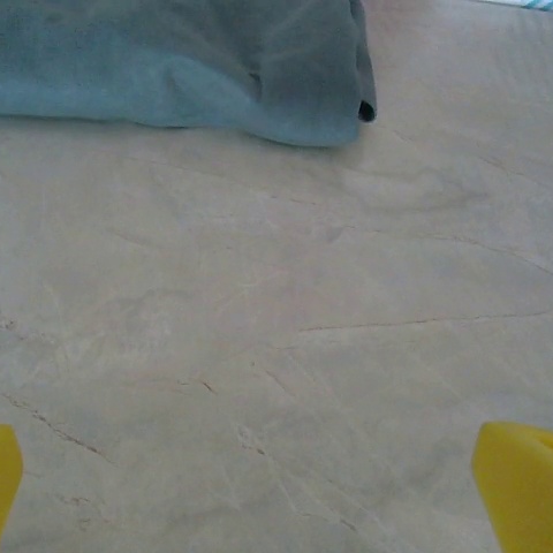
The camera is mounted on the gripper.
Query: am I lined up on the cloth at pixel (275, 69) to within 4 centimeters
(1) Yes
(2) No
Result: (2)
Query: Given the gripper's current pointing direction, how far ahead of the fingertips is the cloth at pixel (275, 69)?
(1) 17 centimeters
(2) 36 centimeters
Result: (1)
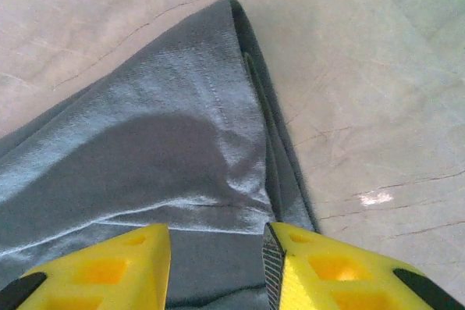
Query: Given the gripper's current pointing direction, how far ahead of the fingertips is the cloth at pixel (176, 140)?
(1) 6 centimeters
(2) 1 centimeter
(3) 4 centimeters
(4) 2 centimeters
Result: (1)
